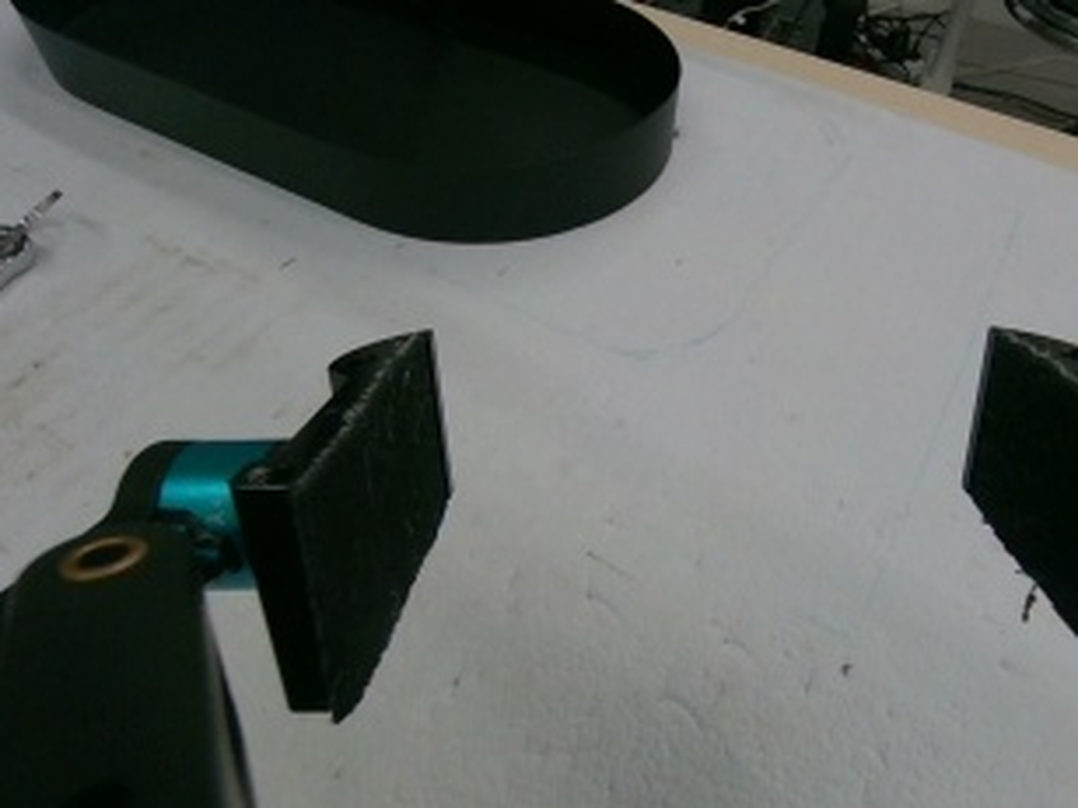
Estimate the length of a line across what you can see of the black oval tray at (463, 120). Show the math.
Real span: about 21.0 cm
Edges: (131, 120), (670, 120)
Span in the image = 670 - 131 = 539 px
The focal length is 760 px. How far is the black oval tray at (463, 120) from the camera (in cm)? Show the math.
Distance from the camera = focal length * real span / span in the image = 760 * 21.0 / 539 = 29.6 cm
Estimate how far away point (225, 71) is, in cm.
32.9
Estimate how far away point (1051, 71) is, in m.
1.87
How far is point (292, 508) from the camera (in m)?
0.07
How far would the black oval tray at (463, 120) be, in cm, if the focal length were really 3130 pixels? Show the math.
Distance from the camera = focal length * real span / span in the image = 3130 * 21.0 / 539 = 121.9 cm
